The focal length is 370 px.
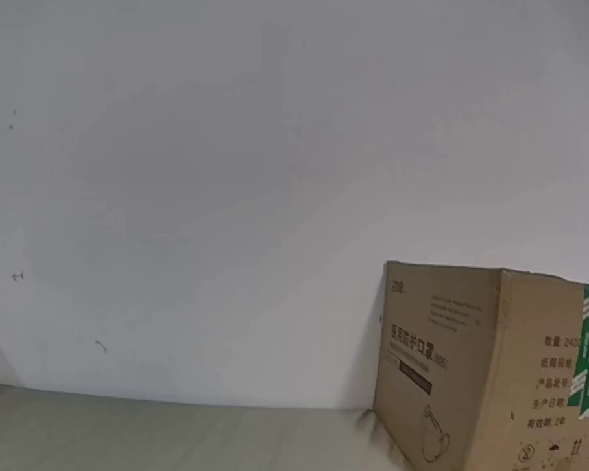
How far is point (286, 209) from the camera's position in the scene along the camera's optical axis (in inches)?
45.61

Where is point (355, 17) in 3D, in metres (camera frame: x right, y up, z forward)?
(0.222, 0.814, 1.222)

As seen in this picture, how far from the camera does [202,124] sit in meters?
1.147

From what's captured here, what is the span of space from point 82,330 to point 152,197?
1.645 feet

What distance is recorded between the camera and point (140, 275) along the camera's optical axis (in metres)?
1.099

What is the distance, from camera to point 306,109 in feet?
3.883

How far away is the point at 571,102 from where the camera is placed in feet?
4.270

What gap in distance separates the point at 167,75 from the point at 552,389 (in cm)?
137.2

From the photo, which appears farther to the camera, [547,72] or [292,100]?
[547,72]

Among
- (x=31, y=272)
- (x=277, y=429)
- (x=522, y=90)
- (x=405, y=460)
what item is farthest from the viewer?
(x=522, y=90)

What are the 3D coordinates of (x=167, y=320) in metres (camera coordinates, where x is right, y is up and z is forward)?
(-0.405, -0.258, 1.098)

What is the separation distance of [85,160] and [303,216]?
0.745 meters

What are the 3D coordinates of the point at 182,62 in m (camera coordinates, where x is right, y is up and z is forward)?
(-0.364, 0.603, 1.152)

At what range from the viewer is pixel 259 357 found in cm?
112.1

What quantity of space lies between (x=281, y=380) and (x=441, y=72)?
4.054 ft

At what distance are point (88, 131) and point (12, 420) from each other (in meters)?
0.942

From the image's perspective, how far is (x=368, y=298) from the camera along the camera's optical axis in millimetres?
1171

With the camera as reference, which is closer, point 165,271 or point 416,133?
point 165,271

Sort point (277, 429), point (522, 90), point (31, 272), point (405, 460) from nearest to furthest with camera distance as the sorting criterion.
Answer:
point (405, 460) < point (277, 429) < point (31, 272) < point (522, 90)

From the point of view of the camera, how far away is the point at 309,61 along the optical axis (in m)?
1.194

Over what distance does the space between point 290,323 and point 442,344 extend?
520 mm

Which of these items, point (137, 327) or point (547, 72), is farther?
point (547, 72)

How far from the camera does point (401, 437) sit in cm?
85.8
